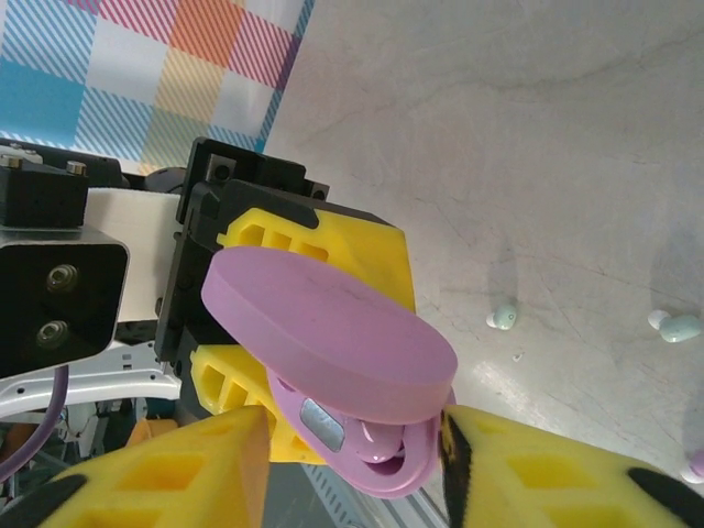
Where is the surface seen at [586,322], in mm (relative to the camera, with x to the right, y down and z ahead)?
(175, 42, 313)

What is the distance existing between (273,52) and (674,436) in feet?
2.26

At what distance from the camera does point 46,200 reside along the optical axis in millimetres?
125

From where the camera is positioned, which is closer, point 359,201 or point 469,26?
point 469,26

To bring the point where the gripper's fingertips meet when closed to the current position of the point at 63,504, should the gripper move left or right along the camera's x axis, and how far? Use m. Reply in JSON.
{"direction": "left", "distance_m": 0.039}

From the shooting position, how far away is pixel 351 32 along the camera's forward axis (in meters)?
0.55

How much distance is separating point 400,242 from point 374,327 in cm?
5.5

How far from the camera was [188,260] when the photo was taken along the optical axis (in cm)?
15.9

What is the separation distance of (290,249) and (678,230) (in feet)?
0.90

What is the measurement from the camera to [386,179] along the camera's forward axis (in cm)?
48.1

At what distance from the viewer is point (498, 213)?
373mm

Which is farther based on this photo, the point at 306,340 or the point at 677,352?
the point at 677,352

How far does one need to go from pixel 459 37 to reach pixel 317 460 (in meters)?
0.43

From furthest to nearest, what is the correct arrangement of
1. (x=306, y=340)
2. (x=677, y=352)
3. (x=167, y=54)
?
1. (x=167, y=54)
2. (x=677, y=352)
3. (x=306, y=340)

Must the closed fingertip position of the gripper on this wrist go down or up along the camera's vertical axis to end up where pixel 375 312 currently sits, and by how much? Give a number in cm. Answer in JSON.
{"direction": "up", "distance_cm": 2.5}

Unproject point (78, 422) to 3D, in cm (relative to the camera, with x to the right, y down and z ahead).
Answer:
(-78.5, 46.0, 125.3)

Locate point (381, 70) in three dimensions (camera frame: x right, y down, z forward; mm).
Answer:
(40, -228, 503)

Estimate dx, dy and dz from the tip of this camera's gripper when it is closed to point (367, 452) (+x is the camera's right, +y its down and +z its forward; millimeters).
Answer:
(3, 9, 9)

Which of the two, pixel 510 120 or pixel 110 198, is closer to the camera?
pixel 110 198

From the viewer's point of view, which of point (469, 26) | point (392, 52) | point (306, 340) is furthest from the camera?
point (392, 52)

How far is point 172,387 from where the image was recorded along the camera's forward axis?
0.45m

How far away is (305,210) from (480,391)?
306mm

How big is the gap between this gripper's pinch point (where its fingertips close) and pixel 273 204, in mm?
69

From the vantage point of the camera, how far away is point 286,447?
0.420 ft

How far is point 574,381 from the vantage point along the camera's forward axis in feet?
1.03

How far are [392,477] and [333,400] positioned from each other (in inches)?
1.69

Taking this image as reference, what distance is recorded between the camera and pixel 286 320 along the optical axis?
7.6 cm
